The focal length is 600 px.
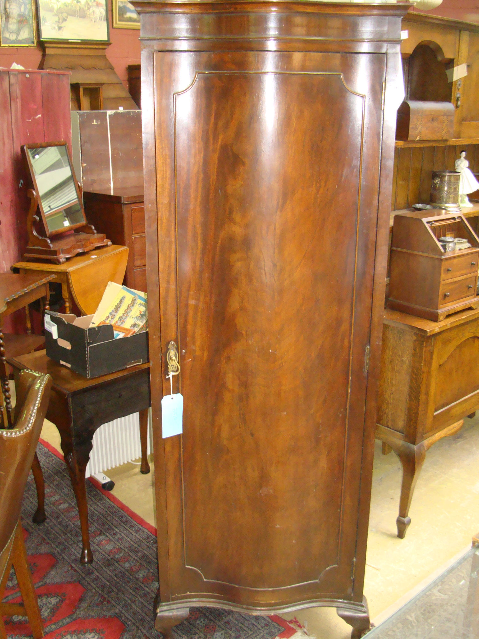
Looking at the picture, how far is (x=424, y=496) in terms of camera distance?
2.95 m

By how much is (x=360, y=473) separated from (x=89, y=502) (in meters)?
1.51

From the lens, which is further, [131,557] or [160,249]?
[131,557]

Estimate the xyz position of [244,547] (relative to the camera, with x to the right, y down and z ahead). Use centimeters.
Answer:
(2, 70, 184)

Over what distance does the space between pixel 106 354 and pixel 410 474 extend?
1384mm

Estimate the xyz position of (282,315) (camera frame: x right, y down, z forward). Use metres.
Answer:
(0.12, -0.01, 1.65)

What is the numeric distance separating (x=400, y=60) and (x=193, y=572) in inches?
63.1

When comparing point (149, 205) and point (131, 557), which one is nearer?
point (149, 205)

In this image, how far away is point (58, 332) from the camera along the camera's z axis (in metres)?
2.36

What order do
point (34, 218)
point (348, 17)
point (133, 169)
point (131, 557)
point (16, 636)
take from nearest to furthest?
point (348, 17), point (16, 636), point (131, 557), point (34, 218), point (133, 169)

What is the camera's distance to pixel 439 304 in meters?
2.54

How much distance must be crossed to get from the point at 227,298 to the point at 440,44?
173cm

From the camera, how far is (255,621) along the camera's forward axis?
2147 mm

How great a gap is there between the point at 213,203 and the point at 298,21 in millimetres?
480

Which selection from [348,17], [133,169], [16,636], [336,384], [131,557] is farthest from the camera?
[133,169]

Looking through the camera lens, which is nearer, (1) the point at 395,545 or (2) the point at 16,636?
(2) the point at 16,636

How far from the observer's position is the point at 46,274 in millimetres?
3515

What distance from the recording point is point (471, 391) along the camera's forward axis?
2.87 metres

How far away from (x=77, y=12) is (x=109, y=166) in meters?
1.86

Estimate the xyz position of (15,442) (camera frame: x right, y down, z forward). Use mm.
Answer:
(-568, 312, 1529)

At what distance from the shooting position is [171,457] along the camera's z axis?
1790 mm

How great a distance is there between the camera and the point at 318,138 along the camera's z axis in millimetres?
1535

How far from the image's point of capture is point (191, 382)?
1730mm
